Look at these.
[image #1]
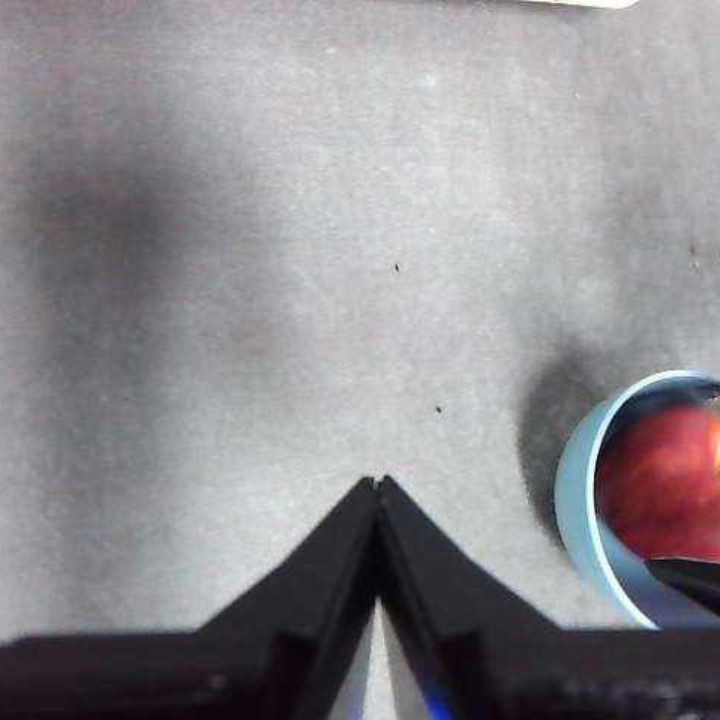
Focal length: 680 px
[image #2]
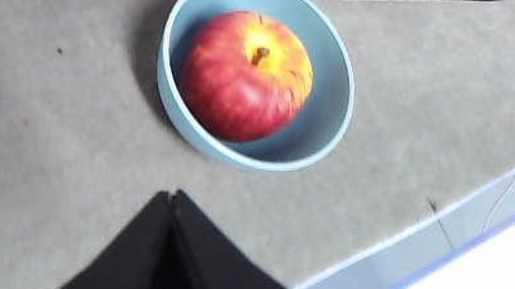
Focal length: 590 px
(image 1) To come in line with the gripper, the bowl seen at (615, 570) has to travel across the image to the left.
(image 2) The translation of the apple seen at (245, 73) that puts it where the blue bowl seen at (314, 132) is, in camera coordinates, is 4.3 cm to the right, 3.3 cm down and 2.1 cm forward.
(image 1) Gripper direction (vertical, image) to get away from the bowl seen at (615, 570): up.
